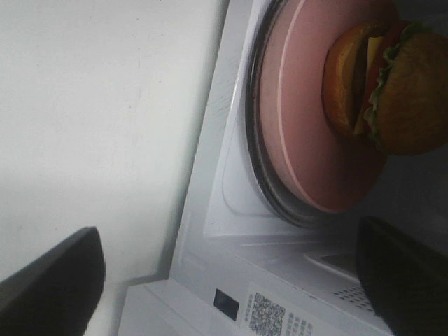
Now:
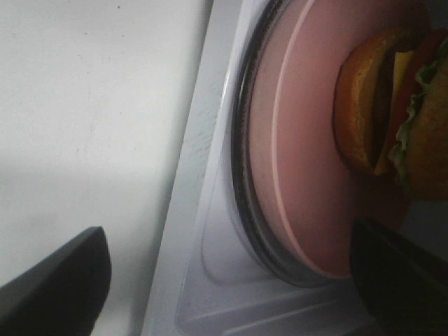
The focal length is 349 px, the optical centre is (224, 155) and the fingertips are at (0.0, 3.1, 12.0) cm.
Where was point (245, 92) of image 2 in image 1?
[256, 65]
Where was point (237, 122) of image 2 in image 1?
[250, 90]
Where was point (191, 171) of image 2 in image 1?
[214, 124]
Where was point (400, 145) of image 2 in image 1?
[372, 107]
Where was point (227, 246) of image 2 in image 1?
[241, 187]
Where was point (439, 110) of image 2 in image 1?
[401, 79]
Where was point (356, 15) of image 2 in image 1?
[340, 9]
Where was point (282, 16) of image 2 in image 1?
[284, 8]
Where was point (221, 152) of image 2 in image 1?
[238, 110]
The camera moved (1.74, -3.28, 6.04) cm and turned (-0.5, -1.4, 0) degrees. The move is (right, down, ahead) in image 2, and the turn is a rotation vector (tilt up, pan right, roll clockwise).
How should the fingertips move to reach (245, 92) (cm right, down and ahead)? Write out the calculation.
Match in image 1: (256, 65)
Lens distortion: small
Without the rotation = (256, 65) rotated by (0.5, 1.4, 0) degrees = (265, 62)
Parallax in y = 62 − 92 = -30 px
Pixels from centre = 62 − 155 = -93 px
Depth = (focal length × move down − pixels from centre × move ahead) / parallax = (349 × (-3.28) − (-93) × 6.04) / (-30) = (-1144.72 − (-561.72)) / (-30) = -583 / (-30) = 19.4 cm
Right of the camera = (x − centre x) × depth / focal length = (245 − 224) × 19.4 / 349 = 1.2 cm
Down from the camera = (y − centre y) × depth / focal length = (92 − 155) × 19.4 / 349 = -3.5 cm
Offset = (right, down, depth) − fingertips = (1.2, -3.5, 19.4) − (0.0, 3.1, 12.0) = (1.2, -6.6, 7.4) cm
Is that point where the fingertips would close? no
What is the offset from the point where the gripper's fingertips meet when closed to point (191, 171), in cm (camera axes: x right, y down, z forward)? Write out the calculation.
Match in image 1: (214, 124)
Lens distortion: small
Without the rotation = (214, 124) rotated by (0.5, 1.4, 0) degrees = (223, 121)
Parallax in y = 121 − 171 = -50 px
Pixels from centre = 121 − 155 = -34 px
Depth = (focal length × move down − pixels from centre × move ahead) / parallax = (349 × (-3.28) − (-34) × 6.04) / (-50) = (-1144.72 − (-205.36)) / (-50) = -939.36 / (-50) = 18.8 cm
Right of the camera = (x − centre x) × depth / focal length = (191 − 224) × 18.8 / 349 = -1.8 cm
Down from the camera = (y − centre y) × depth / focal length = (171 − 155) × 18.8 / 349 = 0.9 cm
Offset = (right, down, depth) − fingertips = (-1.8, 0.9, 18.8) − (0.0, 3.1, 12.0) = (-1.8, -2.2, 6.8) cm
Is that point where the fingertips would close? no
